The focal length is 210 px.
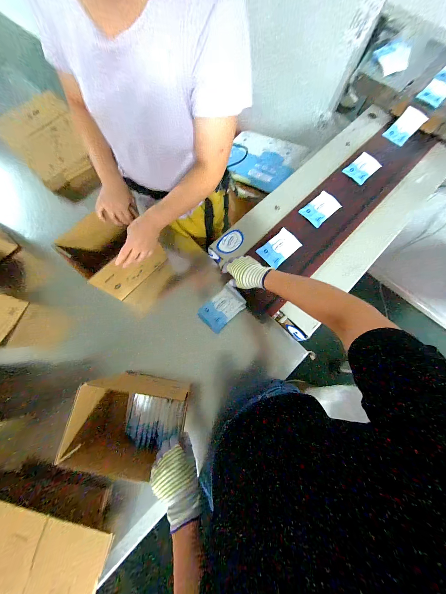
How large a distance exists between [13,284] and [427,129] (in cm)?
177.8

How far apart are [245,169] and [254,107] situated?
0.706m

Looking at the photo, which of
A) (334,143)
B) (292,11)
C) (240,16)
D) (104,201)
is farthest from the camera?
(292,11)

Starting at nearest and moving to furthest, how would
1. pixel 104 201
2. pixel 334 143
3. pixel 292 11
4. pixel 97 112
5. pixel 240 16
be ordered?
1. pixel 240 16
2. pixel 97 112
3. pixel 104 201
4. pixel 334 143
5. pixel 292 11

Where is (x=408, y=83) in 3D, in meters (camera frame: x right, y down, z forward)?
(0.842, -0.973, 0.935)

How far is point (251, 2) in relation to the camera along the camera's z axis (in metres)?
1.073

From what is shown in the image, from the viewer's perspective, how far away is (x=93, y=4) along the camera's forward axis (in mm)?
350

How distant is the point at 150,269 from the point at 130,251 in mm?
191

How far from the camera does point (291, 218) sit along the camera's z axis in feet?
2.392

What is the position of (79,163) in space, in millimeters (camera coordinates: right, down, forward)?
(-606, -565, 872)

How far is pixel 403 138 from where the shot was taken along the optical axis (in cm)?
89.3

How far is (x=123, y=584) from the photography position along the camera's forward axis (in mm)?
505

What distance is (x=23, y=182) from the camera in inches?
43.99

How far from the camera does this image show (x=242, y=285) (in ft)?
1.751

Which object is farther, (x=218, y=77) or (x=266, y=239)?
(x=266, y=239)

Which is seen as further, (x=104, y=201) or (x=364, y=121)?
(x=364, y=121)

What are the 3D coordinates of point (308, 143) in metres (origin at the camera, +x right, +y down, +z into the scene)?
(0.526, -0.942, 1.264)

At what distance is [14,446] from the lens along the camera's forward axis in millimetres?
510

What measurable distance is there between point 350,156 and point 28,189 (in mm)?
1615

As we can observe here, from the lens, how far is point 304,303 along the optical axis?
41.8 cm

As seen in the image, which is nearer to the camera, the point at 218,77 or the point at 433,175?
the point at 218,77

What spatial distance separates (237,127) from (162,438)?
6.034ft

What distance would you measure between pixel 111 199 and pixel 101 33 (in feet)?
1.030
